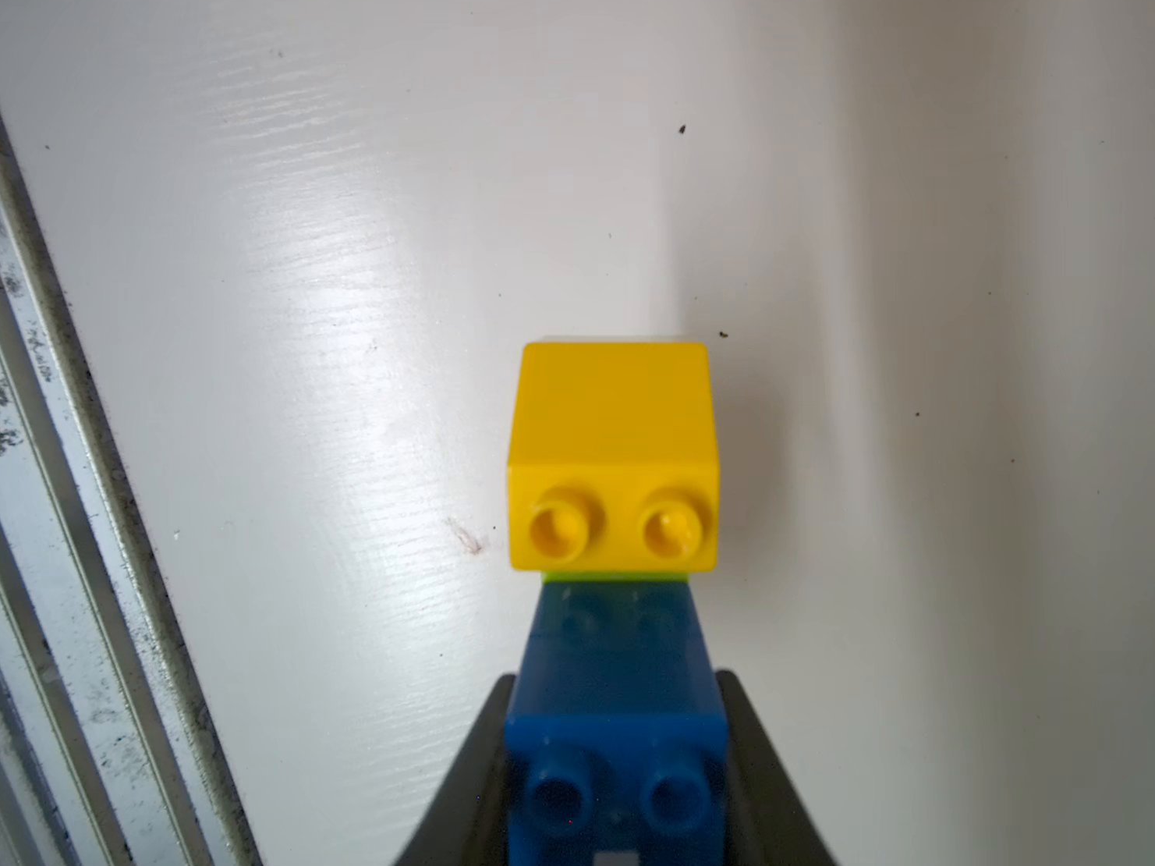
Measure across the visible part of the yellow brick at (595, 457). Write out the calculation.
Real size ≈ 3.3 cm
Edge pixels: (509, 458), (716, 457)
Size in the image = √((716 − 509)² + (458 − 457)²) = 207 px
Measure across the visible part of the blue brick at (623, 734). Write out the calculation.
Real size ≈ 3.0 cm
Edge pixels: (504, 734), (727, 734)
Size in the image = 727 − 504 = 223 px
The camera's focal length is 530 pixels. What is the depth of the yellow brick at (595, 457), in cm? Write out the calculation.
Depth = focal length × real size / size in the image = 530 × 3.3 / 207 = 8.4 cm
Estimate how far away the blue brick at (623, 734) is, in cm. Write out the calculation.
Depth = focal length × real size / size in the image = 530 × 3.0 / 223 = 7.1 cm
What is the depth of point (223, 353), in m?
0.18
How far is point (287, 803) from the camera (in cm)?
21.5
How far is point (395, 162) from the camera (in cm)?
17.7
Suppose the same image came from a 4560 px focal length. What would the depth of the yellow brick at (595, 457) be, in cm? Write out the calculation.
Depth = focal length × real size / size in the image = 4560 × 3.3 / 207 = 72.7 cm
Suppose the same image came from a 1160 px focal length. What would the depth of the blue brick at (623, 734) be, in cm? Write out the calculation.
Depth = focal length × real size / size in the image = 1160 × 3.0 / 223 = 15.6 cm
